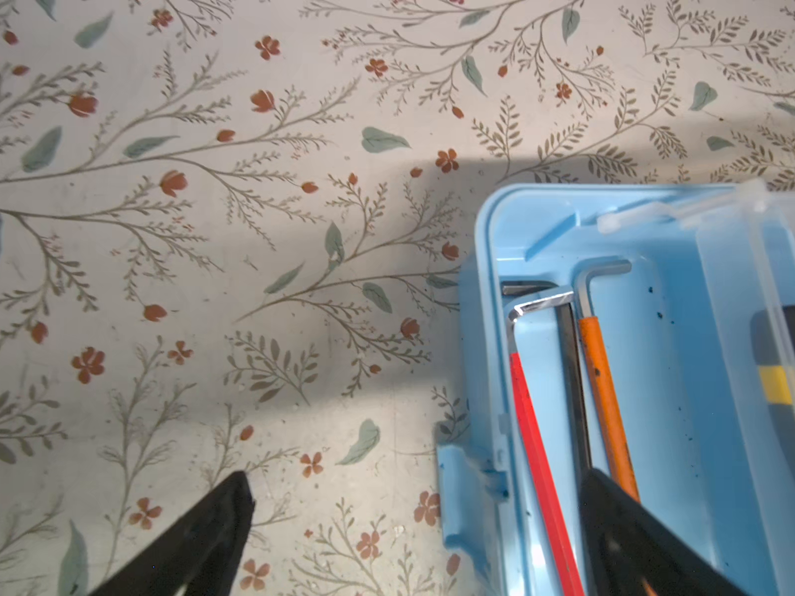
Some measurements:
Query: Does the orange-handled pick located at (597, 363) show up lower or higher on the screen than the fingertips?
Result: Higher
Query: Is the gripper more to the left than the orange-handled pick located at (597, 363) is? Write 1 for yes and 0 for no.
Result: 1
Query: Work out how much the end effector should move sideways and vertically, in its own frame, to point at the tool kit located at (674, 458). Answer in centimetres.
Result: 16.1 centimeters to the right, 8.7 centimeters down
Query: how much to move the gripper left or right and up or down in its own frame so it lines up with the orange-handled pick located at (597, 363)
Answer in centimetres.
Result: 11.5 centimeters to the right, 3.8 centimeters down
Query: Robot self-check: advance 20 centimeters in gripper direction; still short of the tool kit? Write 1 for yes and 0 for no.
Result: 0
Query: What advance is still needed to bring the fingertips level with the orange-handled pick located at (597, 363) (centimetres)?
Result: About 10.5 centimeters
